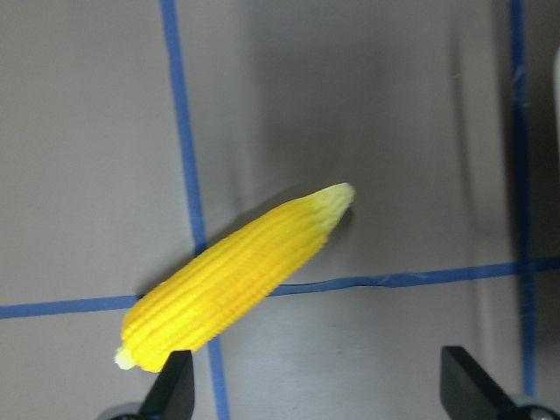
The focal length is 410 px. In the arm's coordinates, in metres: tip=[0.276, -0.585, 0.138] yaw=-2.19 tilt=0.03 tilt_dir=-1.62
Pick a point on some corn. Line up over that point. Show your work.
Corn: at (234, 275)
Where the gripper would land: (295, 268)
Error right in the image ≈ -0.042 m
Error up in the image ≈ 0.008 m
Image right, in the arm's axes = (cos(yaw), sin(yaw)) = (cos(-2.19), sin(-2.19)) = (-0.580, -0.814)
Image up, in the arm's axes = (-sin(yaw), cos(yaw)) = (0.814, -0.580)
Move = error right * image right + error up * image up = -0.042 * (-0.580, -0.814) + 0.008 * (0.814, -0.580) = (0.031, 0.030) m
New position = tip + move = (0.276, -0.585) + (0.031, 0.030) = (0.307, -0.555) m
Distance to move = sqrt(0.031^2 + 0.030^2) = 0.043 m
Lined up before moving (within 0.02 m)? 0.043 >= 0.02, so no
